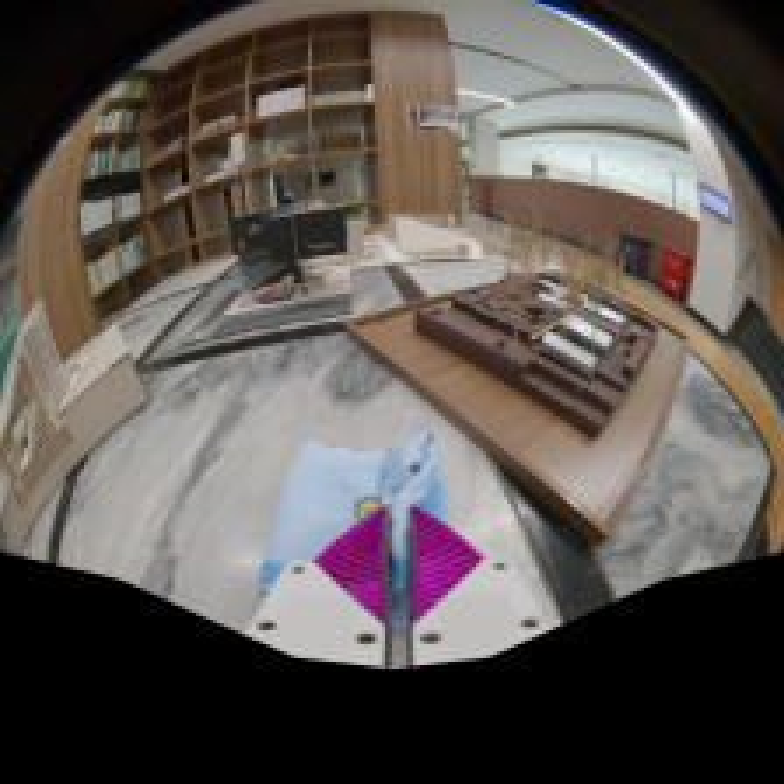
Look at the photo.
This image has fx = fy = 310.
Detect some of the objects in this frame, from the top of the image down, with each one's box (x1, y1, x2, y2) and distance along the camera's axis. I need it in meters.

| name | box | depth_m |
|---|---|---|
| black monitor | [231, 206, 298, 287] | 0.626 |
| black monitor | [294, 206, 346, 259] | 0.510 |
| brown architectural model | [413, 273, 658, 438] | 0.365 |
| wooden tray | [346, 294, 686, 546] | 0.217 |

